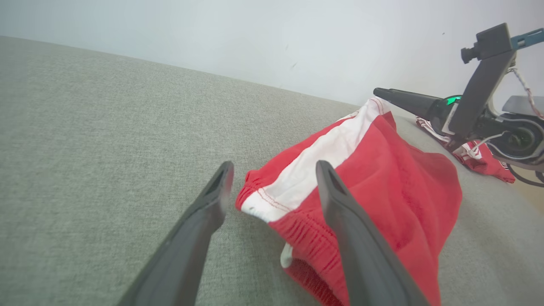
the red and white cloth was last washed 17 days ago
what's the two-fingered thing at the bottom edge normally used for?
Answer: gripping and picking things up
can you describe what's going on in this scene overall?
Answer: a crumpled piece of cloth lies on a flat grey surface with a plain pale wall behind it. two dark gripper fingers reach in from the bottom, and another robot arm comes in from the right with its tip by the far end of the cloth. there's some more patterned fabric behind that arm.
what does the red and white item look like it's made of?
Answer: it looks like it's made of soft fabric.
How much greater is the camera distance to pixel (88, 142) than to pixel (71, 195)? Measure in cm. Just the number.
Answer: 2.7
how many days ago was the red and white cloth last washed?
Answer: 17 days ago
Where along the depth axis is the pale wall at (255, 38), counting from the camera? Measure in cm. Just the number.
Answer: 43.6
Pixel (120, 178) or pixel (275, 108), which one's closer?
Answer: pixel (120, 178)
